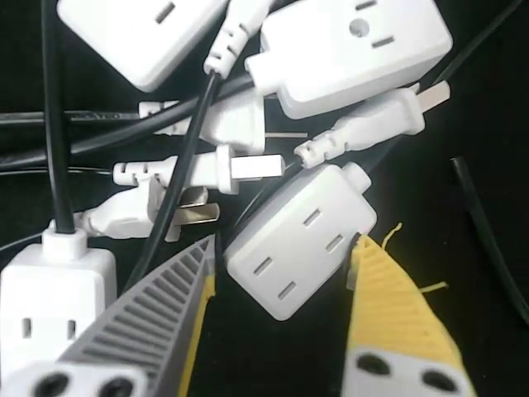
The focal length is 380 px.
Is the white outlet socket near <297, 247>'s width bigger than 7 centimeters?
=> Nope
What's the depth to the white outlet socket near <297, 247>?
=> ~11.4 centimeters
Compute the real length of the white outlet socket near <297, 247>.
=> ~5.3 centimeters
